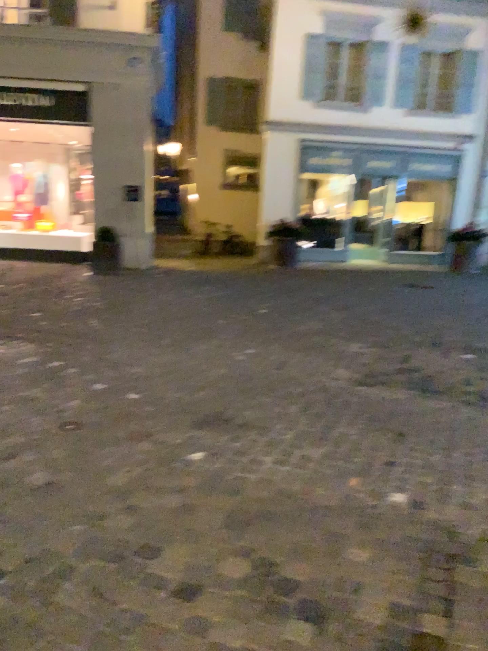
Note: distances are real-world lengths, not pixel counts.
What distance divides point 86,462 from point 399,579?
1.55m

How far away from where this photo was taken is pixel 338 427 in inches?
130

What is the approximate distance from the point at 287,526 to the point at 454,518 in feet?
2.45

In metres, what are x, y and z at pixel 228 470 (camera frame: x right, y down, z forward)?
(-0.07, 0.76, 2.69)

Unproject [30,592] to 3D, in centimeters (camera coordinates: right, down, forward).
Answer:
(-73, 94, 185)

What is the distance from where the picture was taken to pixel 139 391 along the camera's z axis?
372 centimetres

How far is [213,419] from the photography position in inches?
130

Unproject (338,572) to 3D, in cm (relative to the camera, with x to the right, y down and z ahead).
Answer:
(35, 94, 200)

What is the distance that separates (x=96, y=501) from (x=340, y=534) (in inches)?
41.7

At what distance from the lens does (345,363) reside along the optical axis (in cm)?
467

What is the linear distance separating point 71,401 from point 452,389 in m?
2.82

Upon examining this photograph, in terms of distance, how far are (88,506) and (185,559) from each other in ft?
1.82

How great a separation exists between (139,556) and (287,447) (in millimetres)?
1158

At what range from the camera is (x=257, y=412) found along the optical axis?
3.48 metres

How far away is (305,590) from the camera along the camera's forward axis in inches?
74.7

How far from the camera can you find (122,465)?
2.69m

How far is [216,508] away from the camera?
2.36 metres

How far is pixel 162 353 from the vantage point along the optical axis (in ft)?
15.2
